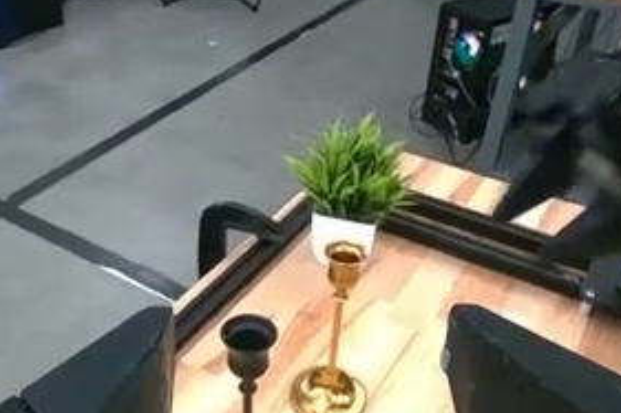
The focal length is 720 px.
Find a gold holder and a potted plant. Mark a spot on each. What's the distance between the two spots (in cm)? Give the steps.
Gold holder: at (325, 389), depth ≈ 65.6 cm
Potted plant: at (345, 168), depth ≈ 74.8 cm
Difference in the image plane ≈ 21.1 cm
Depth difference = 74.8 - 65.6 = 9.2 cm
Straight-line distance = √(difference in the image plane² + depth difference²) = √(21.1² + 9.2²) = 23.0 cm
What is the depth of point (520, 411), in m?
0.08
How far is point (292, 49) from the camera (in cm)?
388.5
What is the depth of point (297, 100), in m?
3.36
